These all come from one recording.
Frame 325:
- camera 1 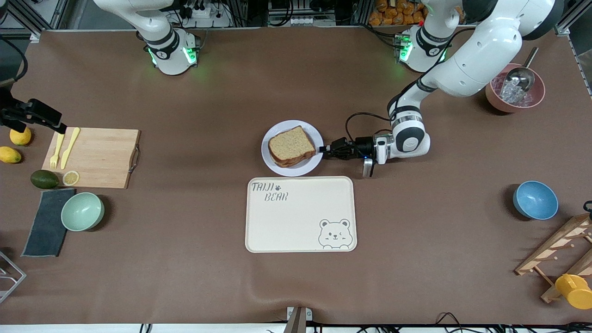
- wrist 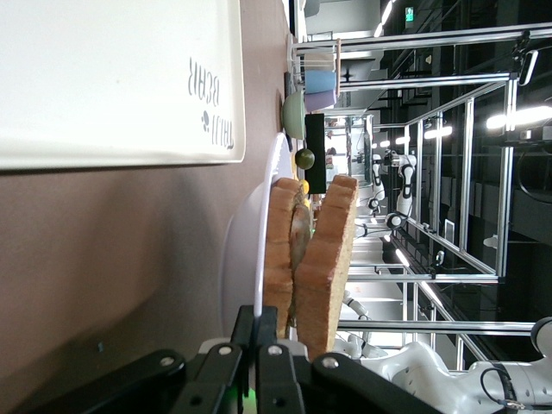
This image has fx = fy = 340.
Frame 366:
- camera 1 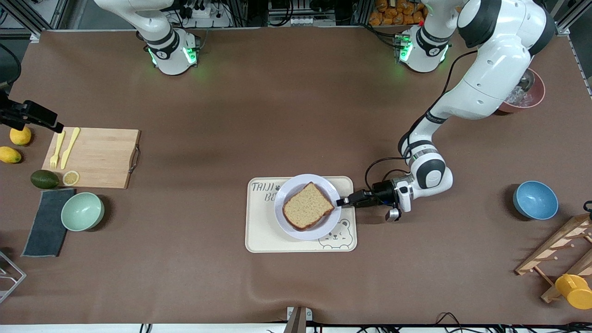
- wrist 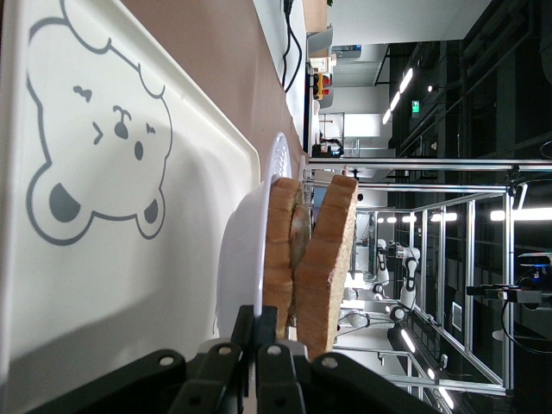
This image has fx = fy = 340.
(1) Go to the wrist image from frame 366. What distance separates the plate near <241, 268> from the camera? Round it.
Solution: 17 centimeters
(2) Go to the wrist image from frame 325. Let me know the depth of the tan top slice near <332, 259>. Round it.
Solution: 18 centimeters
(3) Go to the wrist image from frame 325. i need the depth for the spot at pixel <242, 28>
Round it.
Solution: 46 centimeters
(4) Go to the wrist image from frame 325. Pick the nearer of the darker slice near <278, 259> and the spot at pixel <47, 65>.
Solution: the spot at pixel <47, 65>
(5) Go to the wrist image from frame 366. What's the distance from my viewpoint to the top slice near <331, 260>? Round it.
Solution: 17 centimeters
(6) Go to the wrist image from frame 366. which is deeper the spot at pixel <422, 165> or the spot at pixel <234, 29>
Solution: the spot at pixel <422, 165>
